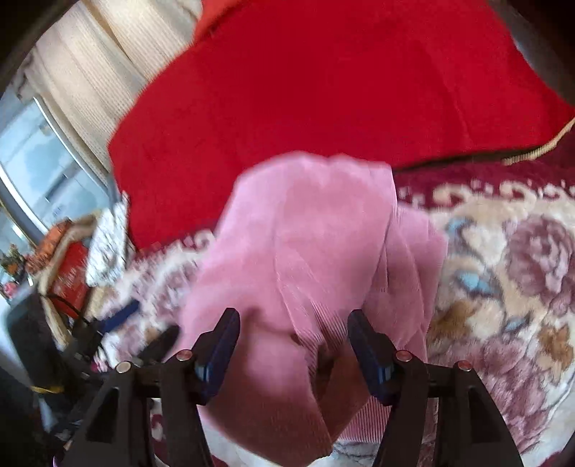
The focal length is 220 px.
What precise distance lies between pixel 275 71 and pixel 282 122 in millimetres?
118

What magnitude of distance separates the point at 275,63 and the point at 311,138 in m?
0.187

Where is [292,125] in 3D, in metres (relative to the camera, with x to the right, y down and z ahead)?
(0.002, -0.228, 0.346)

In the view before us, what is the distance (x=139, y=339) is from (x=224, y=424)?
327 mm

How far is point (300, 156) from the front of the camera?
19.6cm

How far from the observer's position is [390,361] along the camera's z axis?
0.069m

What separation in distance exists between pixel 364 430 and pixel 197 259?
362mm

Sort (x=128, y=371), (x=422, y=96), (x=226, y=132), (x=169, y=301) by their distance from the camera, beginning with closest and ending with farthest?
(x=128, y=371) < (x=422, y=96) < (x=169, y=301) < (x=226, y=132)

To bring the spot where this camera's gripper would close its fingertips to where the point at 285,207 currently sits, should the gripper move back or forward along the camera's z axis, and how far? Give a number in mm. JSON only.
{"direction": "forward", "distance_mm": 43}

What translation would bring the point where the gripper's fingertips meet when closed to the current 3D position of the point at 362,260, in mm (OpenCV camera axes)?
(44, -32, 6)

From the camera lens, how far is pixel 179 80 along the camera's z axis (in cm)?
40.0

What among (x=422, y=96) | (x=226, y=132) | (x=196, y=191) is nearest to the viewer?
(x=422, y=96)

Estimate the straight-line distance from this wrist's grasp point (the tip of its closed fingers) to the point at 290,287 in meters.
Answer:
0.016

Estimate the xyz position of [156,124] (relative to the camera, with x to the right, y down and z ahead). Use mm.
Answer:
(-396, -380, 477)

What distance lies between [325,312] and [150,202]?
684 millimetres

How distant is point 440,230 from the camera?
19.0 centimetres

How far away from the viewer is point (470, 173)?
0.213m

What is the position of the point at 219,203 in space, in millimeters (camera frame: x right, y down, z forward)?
(-160, -110, 465)

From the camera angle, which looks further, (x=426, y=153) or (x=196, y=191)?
(x=196, y=191)

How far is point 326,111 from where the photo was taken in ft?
1.023

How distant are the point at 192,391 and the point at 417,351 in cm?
13.2

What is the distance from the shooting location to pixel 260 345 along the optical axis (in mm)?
114

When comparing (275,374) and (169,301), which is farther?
(169,301)

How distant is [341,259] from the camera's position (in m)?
0.137

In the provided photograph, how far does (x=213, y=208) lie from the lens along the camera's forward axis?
477mm

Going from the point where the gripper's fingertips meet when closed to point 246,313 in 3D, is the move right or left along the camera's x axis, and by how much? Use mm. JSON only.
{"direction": "left", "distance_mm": 29}

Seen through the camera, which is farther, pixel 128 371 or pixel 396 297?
pixel 396 297
